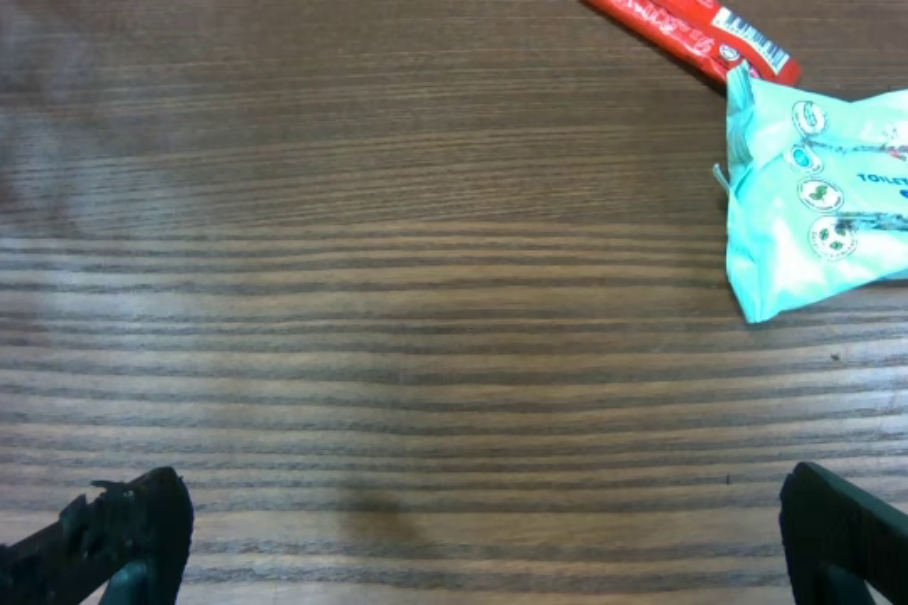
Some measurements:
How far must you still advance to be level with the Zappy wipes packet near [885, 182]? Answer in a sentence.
To be level with the Zappy wipes packet near [885, 182], the gripper must still advance 4.1 inches.
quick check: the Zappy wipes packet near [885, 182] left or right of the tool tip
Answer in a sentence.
For alignment with the Zappy wipes packet near [885, 182], the direction of travel is right.
